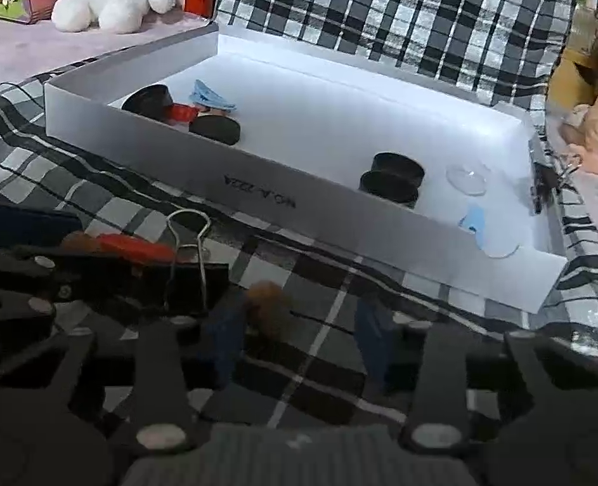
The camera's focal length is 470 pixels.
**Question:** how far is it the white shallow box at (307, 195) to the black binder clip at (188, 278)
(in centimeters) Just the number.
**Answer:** 7.1

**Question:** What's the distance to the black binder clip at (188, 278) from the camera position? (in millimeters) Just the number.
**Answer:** 178

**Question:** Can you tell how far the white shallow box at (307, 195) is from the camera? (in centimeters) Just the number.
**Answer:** 21.8

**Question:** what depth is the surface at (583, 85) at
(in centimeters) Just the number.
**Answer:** 46.1

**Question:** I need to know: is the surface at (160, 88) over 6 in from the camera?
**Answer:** yes

